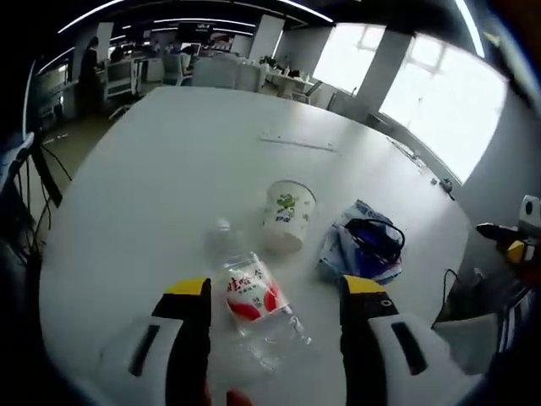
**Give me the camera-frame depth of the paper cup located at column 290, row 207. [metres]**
~0.218 metres

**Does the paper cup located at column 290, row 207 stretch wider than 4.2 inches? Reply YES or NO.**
NO

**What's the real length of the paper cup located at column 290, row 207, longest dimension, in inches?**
~3.7 inches

